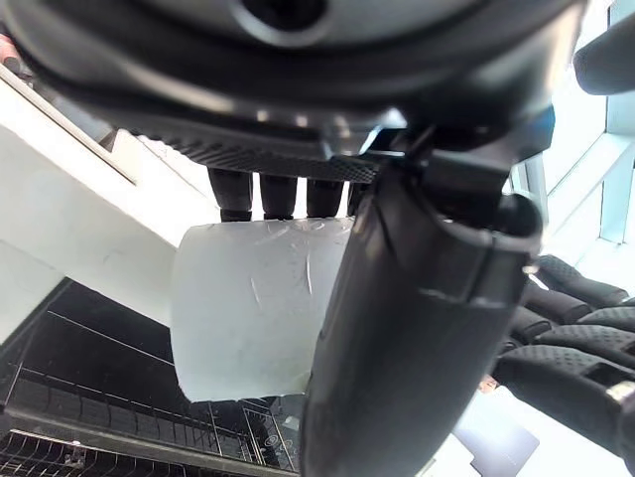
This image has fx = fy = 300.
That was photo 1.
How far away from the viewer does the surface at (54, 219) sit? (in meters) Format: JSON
{"result_m": 0.133}

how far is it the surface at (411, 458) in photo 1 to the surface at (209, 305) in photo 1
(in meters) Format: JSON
{"result_m": 0.069}

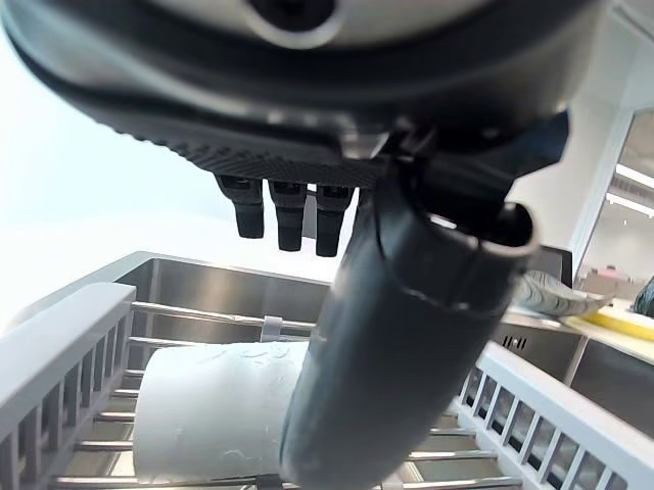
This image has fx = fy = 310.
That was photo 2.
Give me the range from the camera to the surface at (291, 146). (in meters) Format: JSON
{"result_m": 0.061}

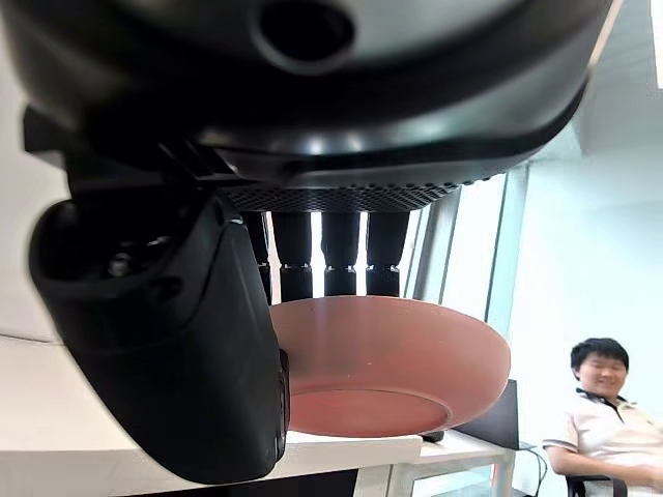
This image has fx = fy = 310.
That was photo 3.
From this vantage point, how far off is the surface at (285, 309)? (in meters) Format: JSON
{"result_m": 0.111}

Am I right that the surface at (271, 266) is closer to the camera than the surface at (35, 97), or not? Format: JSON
{"result": false}

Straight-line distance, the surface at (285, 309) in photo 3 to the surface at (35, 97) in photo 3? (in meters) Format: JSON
{"result_m": 0.082}

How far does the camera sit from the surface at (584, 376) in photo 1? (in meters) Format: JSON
{"result_m": 0.093}

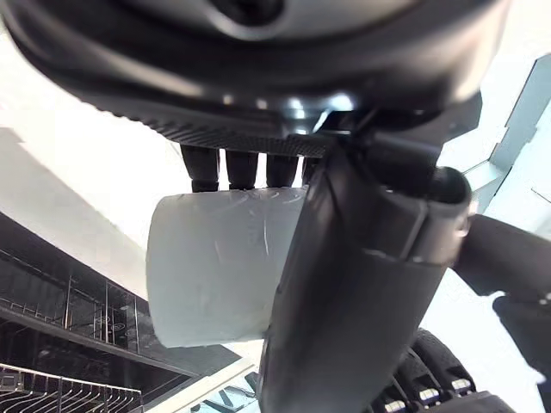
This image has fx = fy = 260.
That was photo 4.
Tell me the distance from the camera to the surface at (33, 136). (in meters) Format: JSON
{"result_m": 0.164}

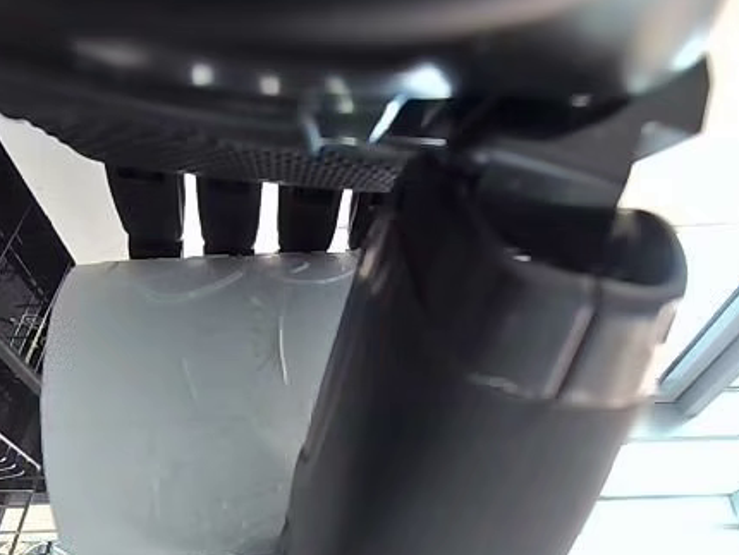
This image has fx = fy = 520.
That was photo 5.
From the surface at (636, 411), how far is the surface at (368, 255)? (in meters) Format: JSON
{"result_m": 0.034}

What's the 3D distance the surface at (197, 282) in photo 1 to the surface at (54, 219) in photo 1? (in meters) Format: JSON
{"result_m": 0.090}

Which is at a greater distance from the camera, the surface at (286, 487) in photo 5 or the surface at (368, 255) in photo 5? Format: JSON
{"result": "surface at (286, 487) in photo 5"}

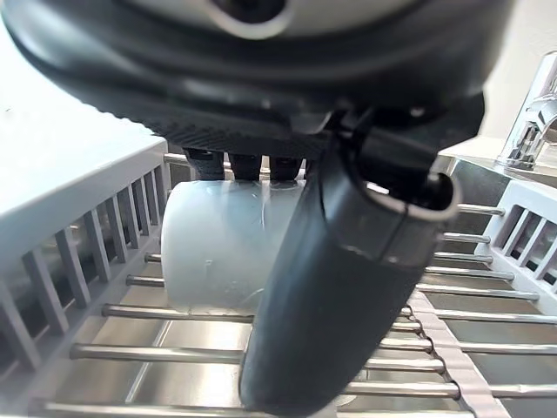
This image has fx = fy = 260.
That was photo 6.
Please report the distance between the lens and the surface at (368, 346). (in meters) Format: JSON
{"result_m": 0.069}

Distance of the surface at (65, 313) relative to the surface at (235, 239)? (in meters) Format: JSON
{"result_m": 0.094}

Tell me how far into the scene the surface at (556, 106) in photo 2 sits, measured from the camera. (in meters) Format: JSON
{"result_m": 0.052}

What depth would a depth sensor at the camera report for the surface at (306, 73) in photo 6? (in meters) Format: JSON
{"result_m": 0.048}

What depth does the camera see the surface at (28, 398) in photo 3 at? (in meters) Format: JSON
{"result_m": 0.333}

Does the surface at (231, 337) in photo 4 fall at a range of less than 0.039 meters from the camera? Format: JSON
{"result": false}

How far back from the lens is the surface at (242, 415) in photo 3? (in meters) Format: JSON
{"result_m": 0.074}

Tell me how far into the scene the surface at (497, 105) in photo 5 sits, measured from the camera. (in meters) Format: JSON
{"result_m": 0.056}

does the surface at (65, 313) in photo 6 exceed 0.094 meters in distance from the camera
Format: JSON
{"result": true}

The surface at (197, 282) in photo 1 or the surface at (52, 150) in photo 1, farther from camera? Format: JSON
{"result": "surface at (52, 150) in photo 1"}

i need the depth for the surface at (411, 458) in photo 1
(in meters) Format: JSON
{"result_m": 0.069}

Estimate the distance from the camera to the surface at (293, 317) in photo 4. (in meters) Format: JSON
{"result_m": 0.065}

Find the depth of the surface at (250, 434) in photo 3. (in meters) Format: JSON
{"result_m": 0.079}

